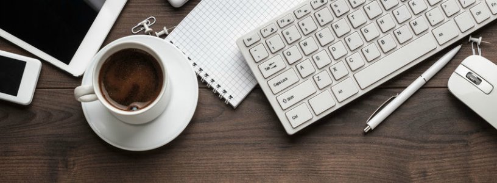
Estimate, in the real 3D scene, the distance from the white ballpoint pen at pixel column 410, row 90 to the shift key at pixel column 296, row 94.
12.4 cm.
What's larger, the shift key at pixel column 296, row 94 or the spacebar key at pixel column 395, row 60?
The spacebar key.
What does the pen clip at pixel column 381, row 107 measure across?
0.3 cm.
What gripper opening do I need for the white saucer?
11.6 cm.
